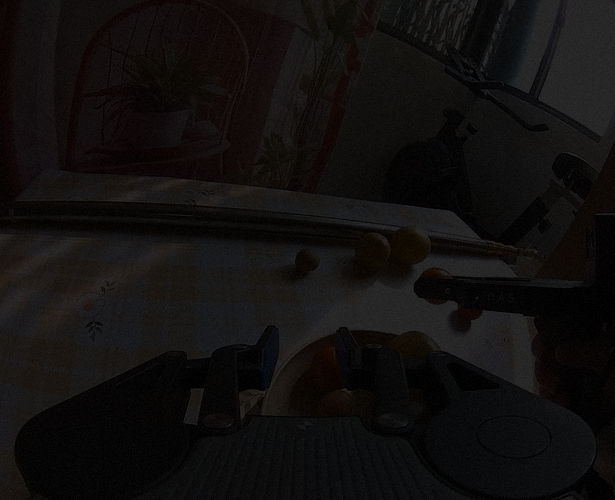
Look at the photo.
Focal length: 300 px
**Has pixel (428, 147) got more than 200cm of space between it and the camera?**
No

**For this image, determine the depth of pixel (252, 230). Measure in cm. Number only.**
36.5

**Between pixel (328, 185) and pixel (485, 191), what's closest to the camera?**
pixel (485, 191)

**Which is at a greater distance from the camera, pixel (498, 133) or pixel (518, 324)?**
pixel (498, 133)

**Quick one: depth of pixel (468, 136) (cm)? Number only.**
106.8

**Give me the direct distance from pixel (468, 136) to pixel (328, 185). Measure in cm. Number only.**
77.5

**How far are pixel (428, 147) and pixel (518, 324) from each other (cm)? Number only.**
108.8

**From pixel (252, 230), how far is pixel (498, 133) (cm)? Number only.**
138.2

